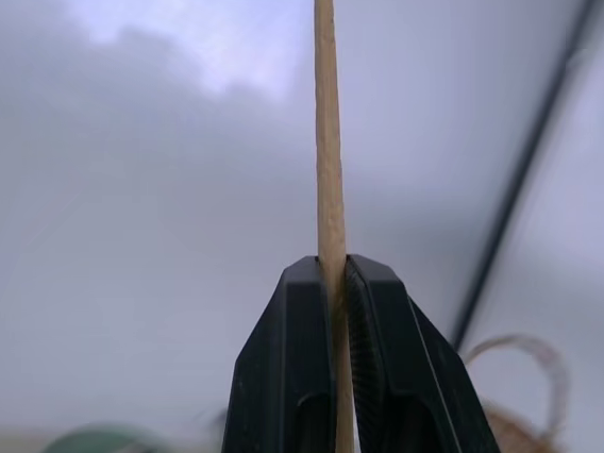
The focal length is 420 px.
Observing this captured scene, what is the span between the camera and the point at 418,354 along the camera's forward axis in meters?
0.07

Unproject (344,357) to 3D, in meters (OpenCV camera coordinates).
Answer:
(0.009, 0.028, 0.089)

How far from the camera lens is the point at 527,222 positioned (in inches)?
33.06

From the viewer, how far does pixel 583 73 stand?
0.82 metres

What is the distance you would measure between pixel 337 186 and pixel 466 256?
78.4 cm

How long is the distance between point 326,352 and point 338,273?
0.03 metres

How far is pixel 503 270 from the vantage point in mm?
851

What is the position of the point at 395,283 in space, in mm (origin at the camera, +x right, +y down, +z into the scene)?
(17, 11, 77)

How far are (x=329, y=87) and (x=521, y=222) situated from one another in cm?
85.3

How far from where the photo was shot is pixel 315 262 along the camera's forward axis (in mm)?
94

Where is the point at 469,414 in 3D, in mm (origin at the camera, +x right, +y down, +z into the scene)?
(24, 27, 60)

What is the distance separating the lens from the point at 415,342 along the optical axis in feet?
0.22

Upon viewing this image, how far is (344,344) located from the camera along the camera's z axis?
8.9 cm

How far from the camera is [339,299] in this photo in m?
0.09

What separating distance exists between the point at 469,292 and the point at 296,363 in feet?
2.79

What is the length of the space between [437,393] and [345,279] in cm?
3.4

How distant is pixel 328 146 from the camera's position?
0.333 feet
